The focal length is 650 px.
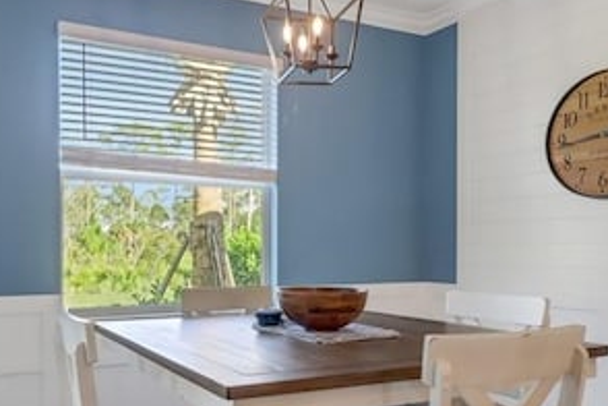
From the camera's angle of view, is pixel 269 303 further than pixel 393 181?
No

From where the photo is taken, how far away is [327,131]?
13.0ft

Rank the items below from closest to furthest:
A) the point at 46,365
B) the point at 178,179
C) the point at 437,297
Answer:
the point at 46,365 < the point at 178,179 < the point at 437,297

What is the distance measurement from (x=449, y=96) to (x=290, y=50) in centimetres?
229

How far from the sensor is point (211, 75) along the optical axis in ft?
11.8

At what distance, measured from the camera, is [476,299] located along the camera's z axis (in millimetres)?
2601

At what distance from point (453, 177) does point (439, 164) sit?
0.50ft

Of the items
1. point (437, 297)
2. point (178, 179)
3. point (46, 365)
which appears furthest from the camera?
point (437, 297)

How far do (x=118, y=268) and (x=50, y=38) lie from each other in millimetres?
1142

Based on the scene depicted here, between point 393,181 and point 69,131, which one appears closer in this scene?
point 69,131

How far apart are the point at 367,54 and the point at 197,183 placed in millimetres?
1408

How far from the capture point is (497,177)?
3842mm

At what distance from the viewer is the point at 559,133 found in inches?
137

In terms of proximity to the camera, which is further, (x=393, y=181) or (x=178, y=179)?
(x=393, y=181)

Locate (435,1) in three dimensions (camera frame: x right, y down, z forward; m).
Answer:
(0.76, -1.17, 4.09)

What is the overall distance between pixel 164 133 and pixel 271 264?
944 millimetres

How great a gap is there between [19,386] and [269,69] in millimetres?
2151

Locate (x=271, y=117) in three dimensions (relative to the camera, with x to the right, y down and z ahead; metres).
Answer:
(-0.19, -0.48, 3.78)

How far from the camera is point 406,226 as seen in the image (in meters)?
4.23

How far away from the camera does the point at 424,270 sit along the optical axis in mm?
4242

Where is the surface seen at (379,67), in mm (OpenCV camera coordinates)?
(453, -821, 4205)

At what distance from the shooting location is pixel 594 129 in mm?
3324

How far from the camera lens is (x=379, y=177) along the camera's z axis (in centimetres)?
414
